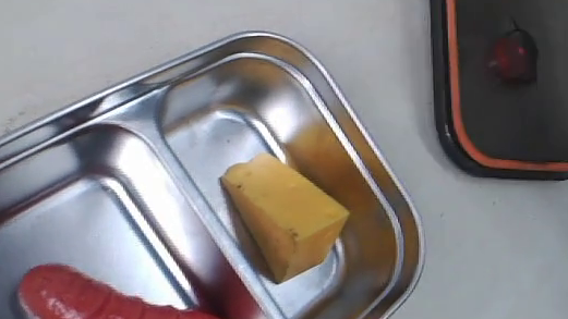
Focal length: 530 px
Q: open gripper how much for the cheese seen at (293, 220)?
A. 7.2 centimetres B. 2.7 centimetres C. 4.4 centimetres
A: C
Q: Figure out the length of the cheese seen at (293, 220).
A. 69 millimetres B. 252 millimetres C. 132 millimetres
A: A
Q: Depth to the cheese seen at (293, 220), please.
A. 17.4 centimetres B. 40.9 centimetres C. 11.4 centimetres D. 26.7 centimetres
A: D
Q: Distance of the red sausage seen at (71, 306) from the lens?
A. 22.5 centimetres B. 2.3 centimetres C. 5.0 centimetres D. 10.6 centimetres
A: A
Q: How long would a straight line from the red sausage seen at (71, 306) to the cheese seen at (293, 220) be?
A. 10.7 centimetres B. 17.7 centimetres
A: A
